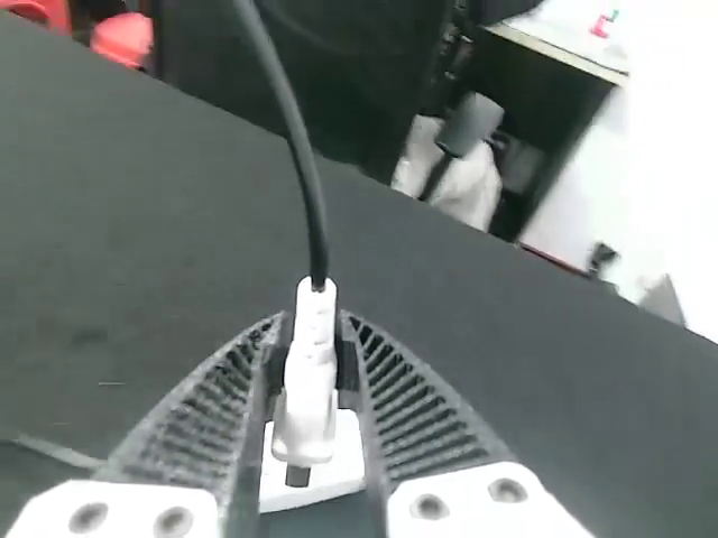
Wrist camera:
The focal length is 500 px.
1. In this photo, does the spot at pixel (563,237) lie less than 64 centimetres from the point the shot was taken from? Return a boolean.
false
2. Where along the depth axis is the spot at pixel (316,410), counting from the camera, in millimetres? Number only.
122
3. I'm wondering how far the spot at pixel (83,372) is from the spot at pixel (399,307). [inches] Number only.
6.8
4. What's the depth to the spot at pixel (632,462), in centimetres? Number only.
27.0
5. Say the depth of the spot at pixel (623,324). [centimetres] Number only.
36.8
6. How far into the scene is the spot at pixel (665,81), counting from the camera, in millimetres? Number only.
1245
